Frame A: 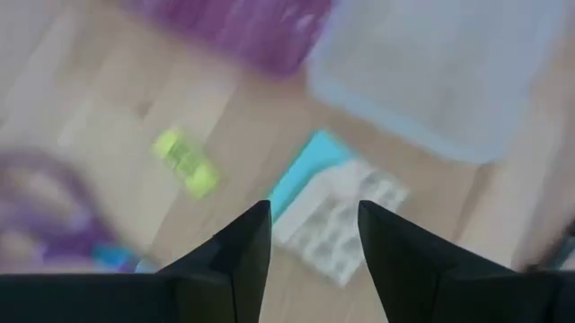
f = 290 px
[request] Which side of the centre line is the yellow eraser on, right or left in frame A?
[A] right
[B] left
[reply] B
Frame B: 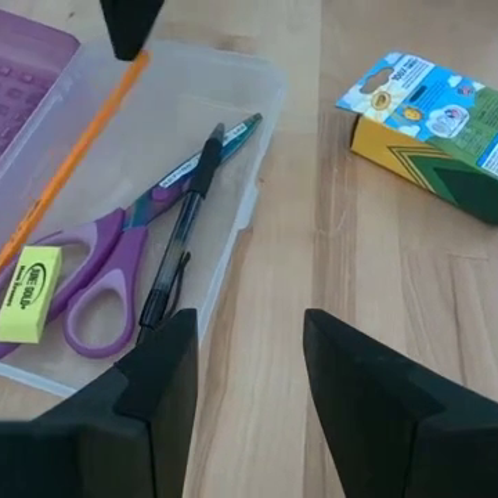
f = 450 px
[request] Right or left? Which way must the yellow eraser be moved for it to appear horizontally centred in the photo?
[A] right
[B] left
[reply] A
